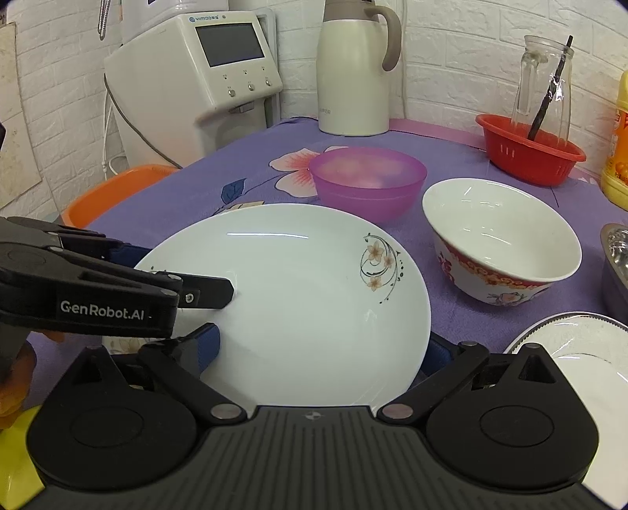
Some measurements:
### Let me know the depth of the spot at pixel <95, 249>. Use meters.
About 0.154 m

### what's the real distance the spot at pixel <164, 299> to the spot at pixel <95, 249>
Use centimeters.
About 10.9 cm

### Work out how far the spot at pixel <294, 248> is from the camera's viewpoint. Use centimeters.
About 17.8 cm

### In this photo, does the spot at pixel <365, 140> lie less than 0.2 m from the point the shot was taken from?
No

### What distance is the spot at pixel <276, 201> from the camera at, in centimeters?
About 28.4 cm

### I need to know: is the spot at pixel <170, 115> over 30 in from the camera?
No

